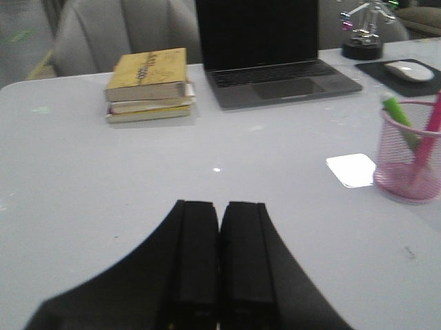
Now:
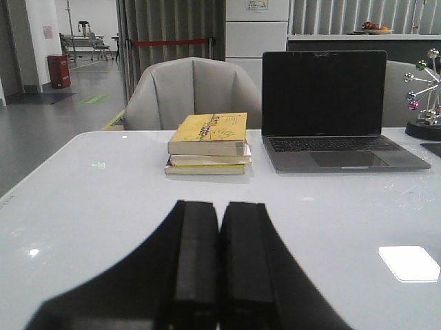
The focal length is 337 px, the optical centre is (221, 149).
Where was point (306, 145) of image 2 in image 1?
[248, 77]
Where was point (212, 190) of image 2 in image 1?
[159, 136]
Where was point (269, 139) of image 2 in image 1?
[211, 74]
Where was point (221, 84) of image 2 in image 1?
[155, 14]
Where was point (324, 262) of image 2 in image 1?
[268, 193]
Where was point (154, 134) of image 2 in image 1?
[89, 78]
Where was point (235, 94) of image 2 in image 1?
[172, 25]
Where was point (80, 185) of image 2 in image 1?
[16, 146]
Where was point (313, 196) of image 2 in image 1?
[257, 131]
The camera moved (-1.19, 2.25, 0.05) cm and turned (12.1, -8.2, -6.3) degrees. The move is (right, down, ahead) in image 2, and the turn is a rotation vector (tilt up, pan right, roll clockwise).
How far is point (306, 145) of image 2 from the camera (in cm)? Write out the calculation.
Same point in image 1: (248, 77)
Lens distortion: small
Corrected for the turn = (248, 77) rotated by (-12.1, 8.2, 6.3) degrees = (300, 154)
Shift in y = 154 − 145 = 9 px, too small to triangulate
Depth ≈ 77.6 cm
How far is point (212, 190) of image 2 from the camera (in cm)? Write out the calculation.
Same point in image 1: (159, 136)
Lens distortion: small
Corrected for the turn = (159, 136) rotated by (-12.1, 8.2, 6.3) degrees = (205, 203)
Shift in y = 203 − 190 = 13 px
Pixels from centre = 203 − 149 = 54 px
Depth = (focal length × move down − pixels from centre × move ahead) ÷ shift = (337 × 2.25 − 54 × 0.05) ÷ 13 = (758.25 − 2.7) ÷ 13 = 755.55 ÷ 13 = 58.1 cm
